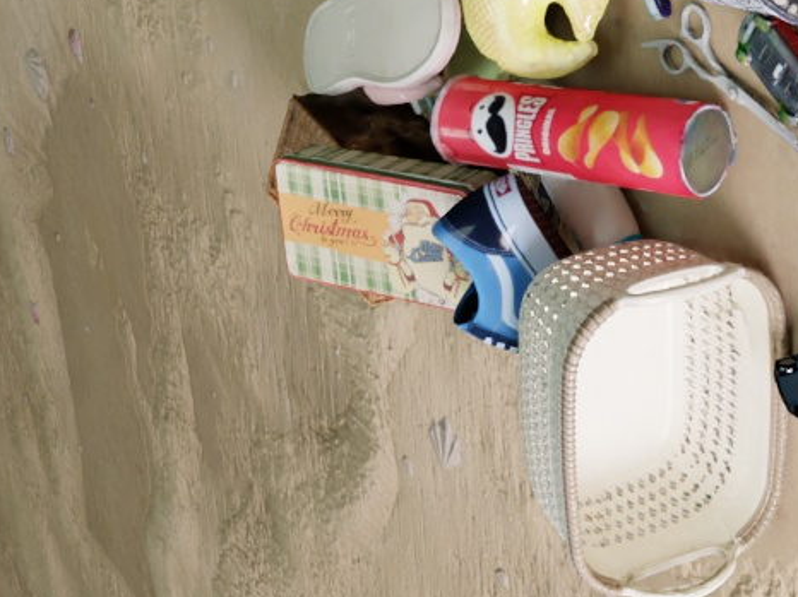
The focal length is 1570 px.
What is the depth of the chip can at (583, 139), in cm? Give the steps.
Edge pixels: (431, 112), (734, 156)
Physical span across the line of sight ≈ 22.5 cm
Span in the image = sqrt((734 - 431)^2 + (156 - 112)^2) = 306 px
Depth = focal length * physical span / span in the image = 1570 * 22.5 / 306 = 115.4 cm
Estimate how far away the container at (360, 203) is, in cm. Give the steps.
Edge pixels: (373, 105), (373, 303)
Physical span across the line of sight ≈ 18.0 cm
Span in the image = 303 - 105 = 198 px
Depth = focal length * physical span / span in the image = 1570 * 18.0 / 198 = 142.7 cm
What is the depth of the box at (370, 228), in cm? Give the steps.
Edge pixels: (277, 160), (469, 191)
Physical span across the line of sight ≈ 16.1 cm
Span in the image = sqrt((469 - 277)^2 + (191 - 160)^2) = 194 px
Depth = focal length * physical span / span in the image = 1570 * 16.1 / 194 = 130.3 cm
